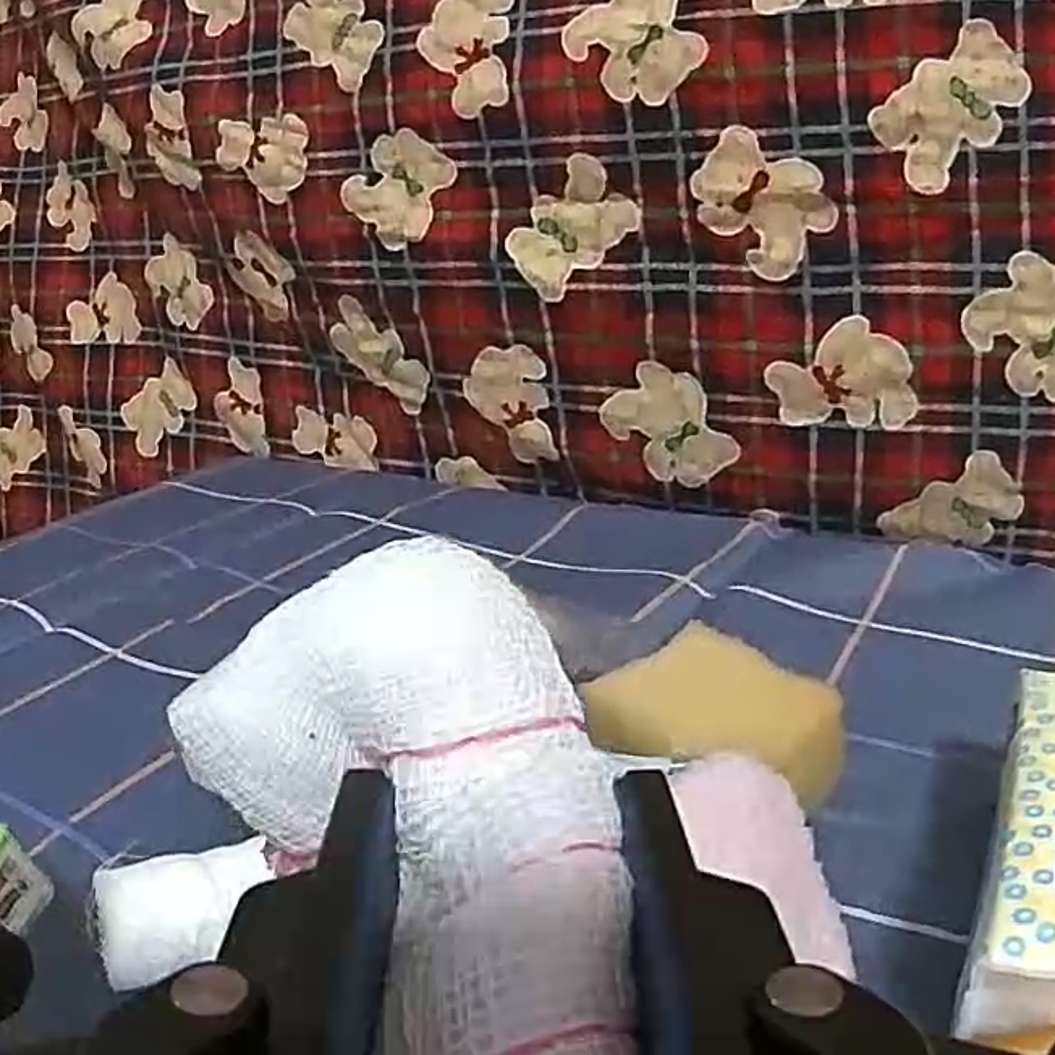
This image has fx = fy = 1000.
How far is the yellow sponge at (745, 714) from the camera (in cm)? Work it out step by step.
Real size ≈ 7.2 cm
Opposite edges: (609, 673), (843, 744)
Apparent size = √((843 − 609)² + (744 − 673)²) = 245 px
Distance from the camera = focal length × real size / apparent size = 1000 × 7.2 / 245 = 29.4 cm
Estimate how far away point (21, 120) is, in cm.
72.2
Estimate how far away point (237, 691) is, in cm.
12.5
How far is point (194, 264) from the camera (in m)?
0.672
